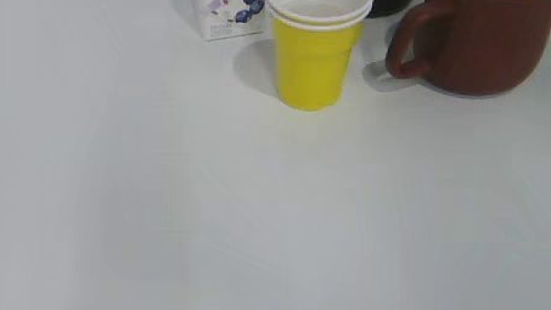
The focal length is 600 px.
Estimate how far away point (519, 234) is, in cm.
35.7
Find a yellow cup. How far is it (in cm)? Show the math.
Location: (314, 35)
Opposite edges: (273, 36), (358, 36)
Size in the image = 358 - 273 = 85 px
Physical size ≈ 5.7 cm
Distance = focal length · physical size / size in the image = 600 · 5.7 / 85 = 40.2 cm
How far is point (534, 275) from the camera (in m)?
0.337
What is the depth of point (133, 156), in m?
0.422
